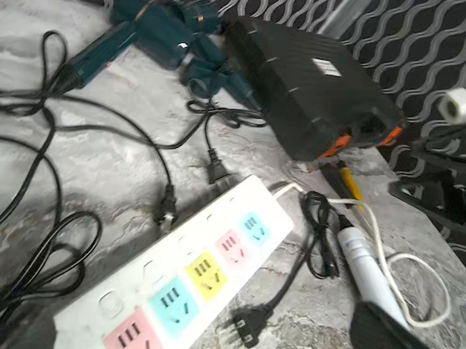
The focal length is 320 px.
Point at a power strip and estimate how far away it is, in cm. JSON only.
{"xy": [133, 324], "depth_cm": 23.2}
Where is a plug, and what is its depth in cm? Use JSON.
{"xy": [249, 320], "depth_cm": 29.8}
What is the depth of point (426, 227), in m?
0.610
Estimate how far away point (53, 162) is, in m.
0.309
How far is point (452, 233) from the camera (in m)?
0.647
